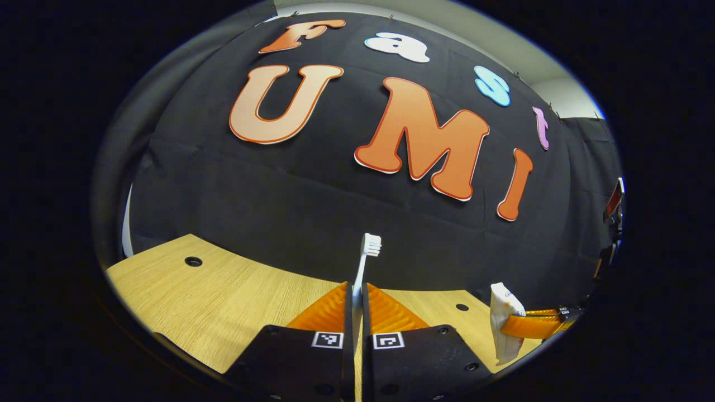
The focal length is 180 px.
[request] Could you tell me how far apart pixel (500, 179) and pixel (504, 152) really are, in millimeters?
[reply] 125 mm
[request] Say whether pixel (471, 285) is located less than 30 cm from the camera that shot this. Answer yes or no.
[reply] no
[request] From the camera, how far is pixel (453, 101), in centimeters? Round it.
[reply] 43 cm
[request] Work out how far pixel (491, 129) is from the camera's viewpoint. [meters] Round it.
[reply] 0.46 m
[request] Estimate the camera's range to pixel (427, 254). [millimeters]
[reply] 523 mm
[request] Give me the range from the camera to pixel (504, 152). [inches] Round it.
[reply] 19 in
